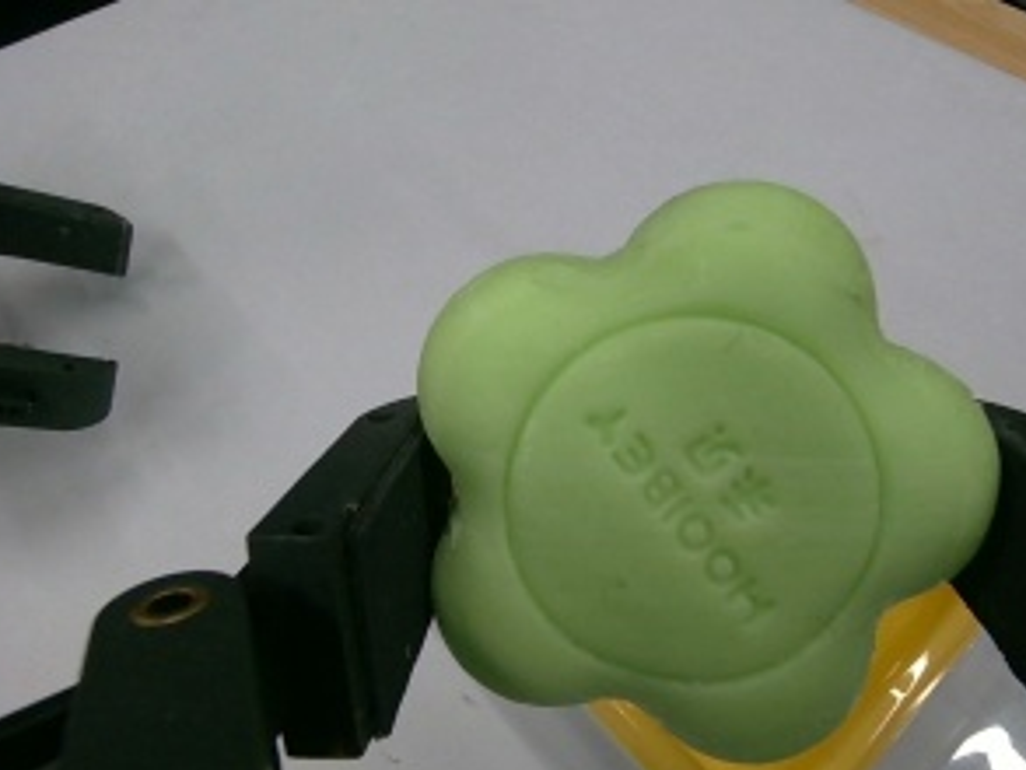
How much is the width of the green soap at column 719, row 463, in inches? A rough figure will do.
2 in, roughly.
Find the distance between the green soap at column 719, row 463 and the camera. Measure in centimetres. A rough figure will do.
Looks like 7 cm.
